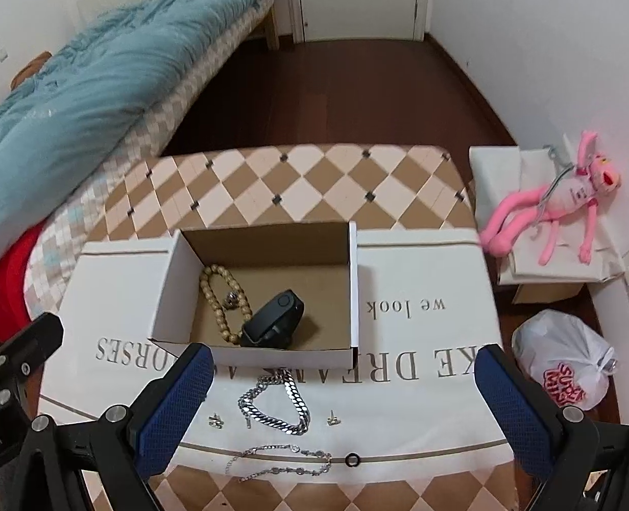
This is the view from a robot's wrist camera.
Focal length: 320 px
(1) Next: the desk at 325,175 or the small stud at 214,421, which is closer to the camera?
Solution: The small stud.
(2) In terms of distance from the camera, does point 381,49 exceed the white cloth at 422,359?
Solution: Yes.
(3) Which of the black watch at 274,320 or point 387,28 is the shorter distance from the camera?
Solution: The black watch at 274,320.
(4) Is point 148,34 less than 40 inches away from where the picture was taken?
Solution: Yes.
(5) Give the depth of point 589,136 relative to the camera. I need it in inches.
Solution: 20.4 inches.
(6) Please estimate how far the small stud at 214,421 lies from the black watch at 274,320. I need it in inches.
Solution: 4.7 inches.
